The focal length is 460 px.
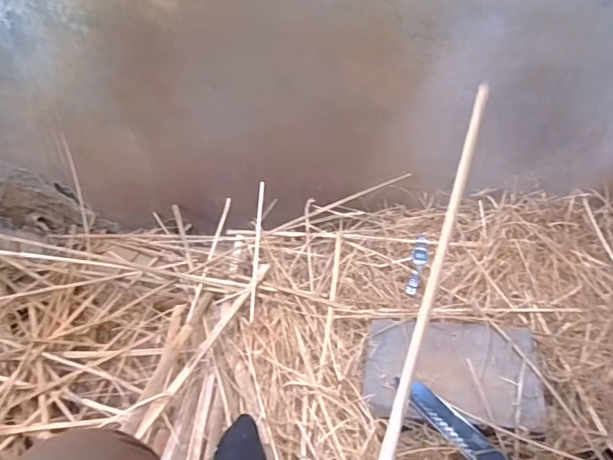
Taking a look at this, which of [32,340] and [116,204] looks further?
[116,204]

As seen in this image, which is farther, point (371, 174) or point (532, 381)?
point (371, 174)

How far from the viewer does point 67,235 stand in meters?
1.32

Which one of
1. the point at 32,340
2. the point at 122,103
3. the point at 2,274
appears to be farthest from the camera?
the point at 2,274

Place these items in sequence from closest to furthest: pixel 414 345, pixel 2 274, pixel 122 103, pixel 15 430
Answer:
pixel 414 345, pixel 15 430, pixel 122 103, pixel 2 274

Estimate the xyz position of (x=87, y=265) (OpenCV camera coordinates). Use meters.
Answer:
(-0.540, 0.086, 1.128)

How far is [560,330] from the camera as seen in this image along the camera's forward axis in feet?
2.78

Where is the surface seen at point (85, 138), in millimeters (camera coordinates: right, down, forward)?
(-537, -222, 1109)

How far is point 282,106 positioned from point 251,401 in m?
0.59

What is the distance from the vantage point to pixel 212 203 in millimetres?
1202

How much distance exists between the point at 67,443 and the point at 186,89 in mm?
807

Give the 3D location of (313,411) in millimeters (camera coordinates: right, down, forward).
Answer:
(12, 318, 807)

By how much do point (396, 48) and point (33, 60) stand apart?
2.544ft

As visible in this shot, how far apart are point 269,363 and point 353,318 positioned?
7.33 inches

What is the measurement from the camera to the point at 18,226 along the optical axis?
135.9 centimetres

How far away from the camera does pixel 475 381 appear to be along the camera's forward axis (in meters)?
0.73

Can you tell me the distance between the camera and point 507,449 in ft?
2.27

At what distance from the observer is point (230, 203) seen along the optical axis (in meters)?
1.14

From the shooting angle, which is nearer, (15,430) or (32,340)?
(15,430)

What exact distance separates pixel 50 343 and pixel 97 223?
0.44 meters

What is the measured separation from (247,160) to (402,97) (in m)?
0.38

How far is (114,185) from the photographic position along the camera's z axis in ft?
3.96

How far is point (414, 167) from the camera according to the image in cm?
103.7
